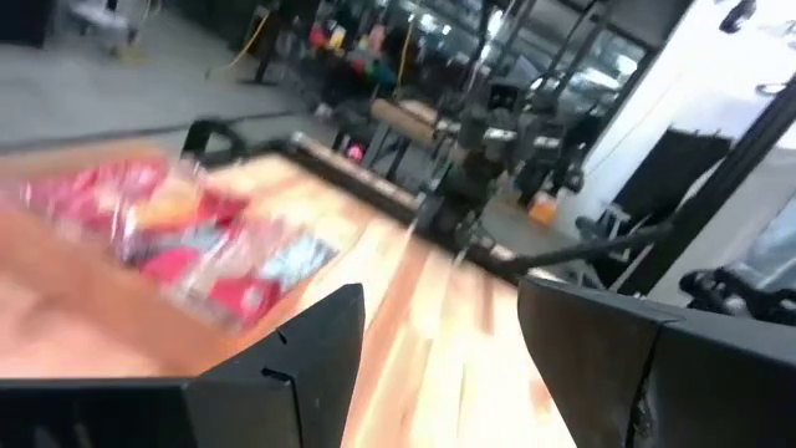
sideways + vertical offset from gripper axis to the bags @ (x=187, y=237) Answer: Left by 19.8 cm, then down by 7.2 cm
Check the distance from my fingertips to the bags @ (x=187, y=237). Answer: Around 31.2 cm
